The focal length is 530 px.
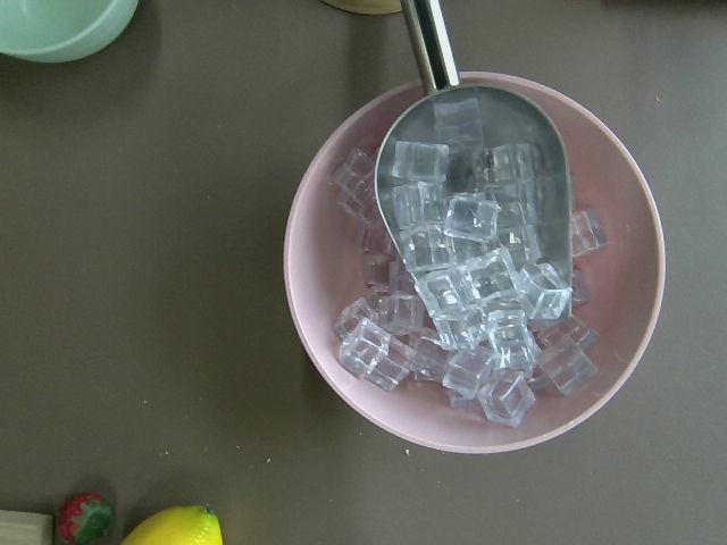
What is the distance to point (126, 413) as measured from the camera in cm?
37.7

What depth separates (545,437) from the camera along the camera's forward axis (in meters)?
0.274

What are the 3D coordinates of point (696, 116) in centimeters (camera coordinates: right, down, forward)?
(23.5, -10.9, 37.1)

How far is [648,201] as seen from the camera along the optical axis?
0.899ft

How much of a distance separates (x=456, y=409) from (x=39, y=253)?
1.028 ft

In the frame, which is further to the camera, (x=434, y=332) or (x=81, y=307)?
(x=81, y=307)

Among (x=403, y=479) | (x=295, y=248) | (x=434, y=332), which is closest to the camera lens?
(x=295, y=248)

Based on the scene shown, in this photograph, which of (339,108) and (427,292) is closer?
(427,292)

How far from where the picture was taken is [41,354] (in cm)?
38.0

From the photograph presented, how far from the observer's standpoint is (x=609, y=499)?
1.209 feet

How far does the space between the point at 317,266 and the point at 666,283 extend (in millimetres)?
248

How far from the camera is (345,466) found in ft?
1.224

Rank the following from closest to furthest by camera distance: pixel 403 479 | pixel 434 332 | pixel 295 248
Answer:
pixel 295 248
pixel 434 332
pixel 403 479

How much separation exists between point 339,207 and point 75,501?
268 mm

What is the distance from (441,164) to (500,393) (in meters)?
0.131

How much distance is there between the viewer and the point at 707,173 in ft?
1.215

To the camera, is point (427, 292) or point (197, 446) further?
point (197, 446)

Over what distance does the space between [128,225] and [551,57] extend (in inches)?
12.84

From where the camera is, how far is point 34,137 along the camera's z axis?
0.382 metres

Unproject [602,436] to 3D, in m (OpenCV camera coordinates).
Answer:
(0.167, 0.117, 0.369)

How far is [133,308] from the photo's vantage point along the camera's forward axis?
0.379 metres

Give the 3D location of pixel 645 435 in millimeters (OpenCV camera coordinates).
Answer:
(197, 116, 369)

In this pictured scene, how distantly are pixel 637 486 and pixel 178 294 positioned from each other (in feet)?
1.156
